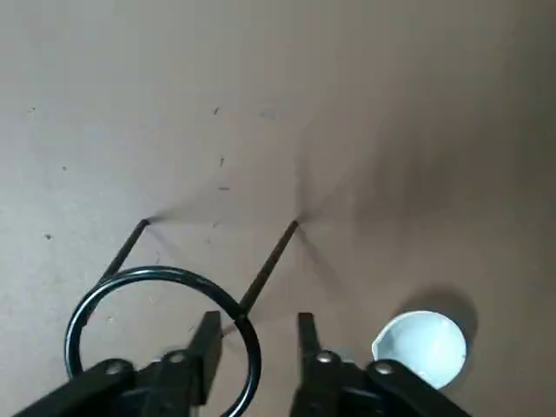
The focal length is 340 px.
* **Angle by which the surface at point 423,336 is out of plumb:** 72°
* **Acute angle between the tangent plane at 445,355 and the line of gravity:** 53°
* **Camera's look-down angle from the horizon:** 79°
